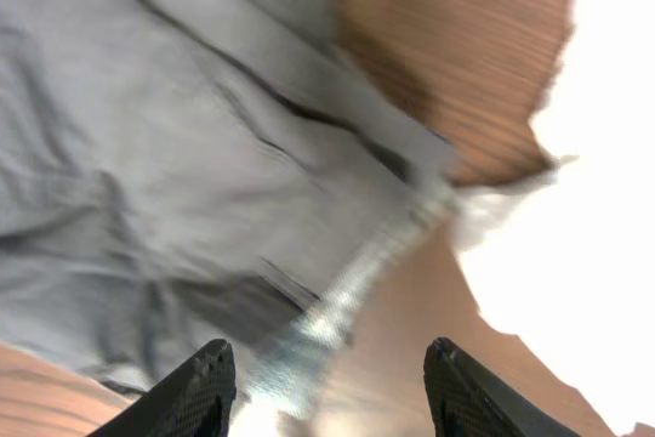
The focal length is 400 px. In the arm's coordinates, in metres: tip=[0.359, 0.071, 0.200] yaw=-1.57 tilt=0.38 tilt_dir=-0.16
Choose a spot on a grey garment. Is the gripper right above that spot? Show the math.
Grey garment: pixel (199, 159)
Spot straight below the gripper: (312, 253)
Offset right in the image ≈ -0.071 m
Offset up in the image ≈ 0.058 m
Image right, in the arm's axes = (cos(yaw), sin(yaw)) = (cos(-1.57), sin(-1.57)) = (0.001, -1.000)
Image up, in the arm's axes = (-sin(yaw), cos(yaw)) = (1.000, 0.001)
Move = offset right × image right + offset up × image up = -0.071 × (0.001, -1.000) + 0.058 × (1.000, 0.001) = (0.058, 0.071) m
Target = tip + move = (0.359, 0.071) + (0.058, 0.071) = (0.417, 0.142) m
Distance to move = √(0.058² + 0.071²) = 0.092 m
Lined up (within 0.02 m)? 0.092 ≥ 0.02, so no
